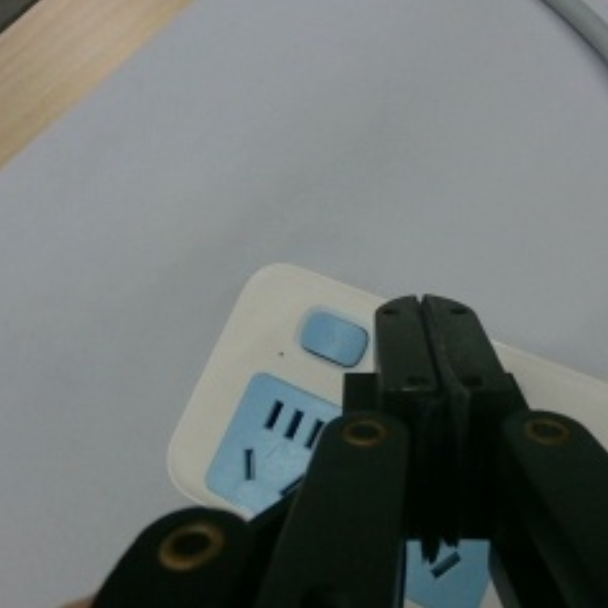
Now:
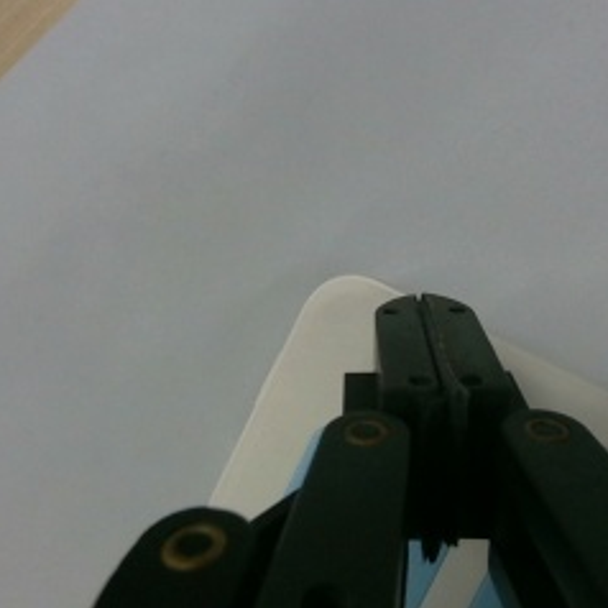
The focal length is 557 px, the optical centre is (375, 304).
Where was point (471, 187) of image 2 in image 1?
[373, 214]
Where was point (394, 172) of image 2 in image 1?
[317, 207]
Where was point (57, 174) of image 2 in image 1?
[55, 224]
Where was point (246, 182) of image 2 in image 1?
[206, 221]
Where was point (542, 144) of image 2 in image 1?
[422, 182]
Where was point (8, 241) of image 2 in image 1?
[11, 278]
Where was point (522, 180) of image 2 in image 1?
[409, 207]
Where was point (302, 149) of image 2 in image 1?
[249, 195]
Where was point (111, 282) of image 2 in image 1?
[95, 303]
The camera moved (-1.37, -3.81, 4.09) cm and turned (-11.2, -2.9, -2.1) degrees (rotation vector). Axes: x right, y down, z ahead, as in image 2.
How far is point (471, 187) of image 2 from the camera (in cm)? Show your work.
Same point in image 1: (373, 214)
Lens distortion: small
Corrected for the turn = (373, 214) rotated by (11.2, 2.9, 2.1) degrees = (407, 97)
Shift in y = 97 − 187 = -90 px
Pixels from centre = 97 − 304 = -207 px
Depth = (focal length × move down − pixels from centre × move ahead) / shift = (557 × (-3.81) − (-207) × 4.09) / (-90) = (-2122.17 − (-846.63)) / (-90) = -1275.54 / (-90) = 14.2 cm
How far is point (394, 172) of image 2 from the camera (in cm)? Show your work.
Same point in image 1: (317, 207)
Lens distortion: small
Corrected for the turn = (317, 207) rotated by (11.2, 2.9, 2.1) degrees = (349, 88)
Shift in y = 88 − 172 = -84 px
Pixels from centre = 88 − 304 = -216 px
Depth = (focal length × move down − pixels from centre × move ahead) / shift = (557 × (-3.81) − (-216) × 4.09) / (-84) = (-2122.17 − (-883.44)) / (-84) = -1238.73 / (-84) = 14.7 cm
